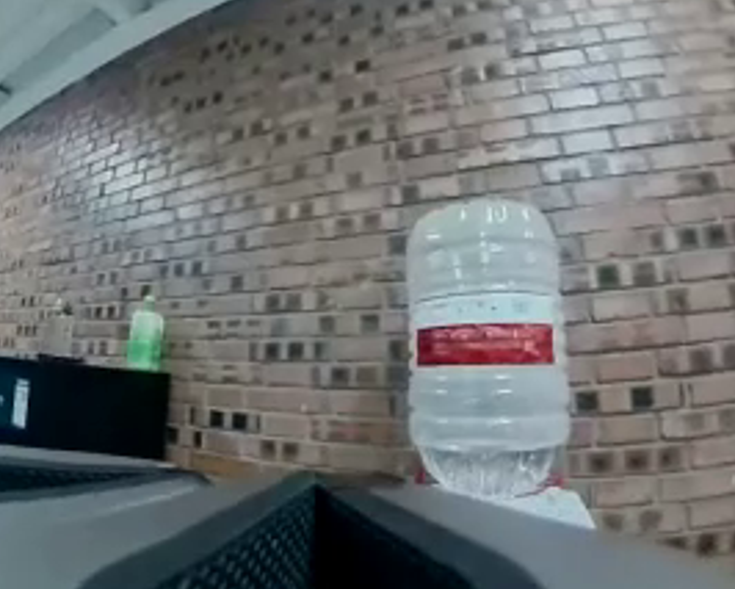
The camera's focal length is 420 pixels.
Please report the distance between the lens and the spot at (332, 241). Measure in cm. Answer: 100.2 cm, roughly.
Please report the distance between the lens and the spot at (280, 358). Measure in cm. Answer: 99.4 cm, roughly.
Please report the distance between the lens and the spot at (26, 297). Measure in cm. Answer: 142.3 cm, roughly.
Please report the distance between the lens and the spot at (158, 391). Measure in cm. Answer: 102.7 cm, roughly.
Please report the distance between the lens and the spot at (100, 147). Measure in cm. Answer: 140.8 cm, roughly.
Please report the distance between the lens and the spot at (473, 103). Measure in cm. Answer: 94.4 cm, roughly.
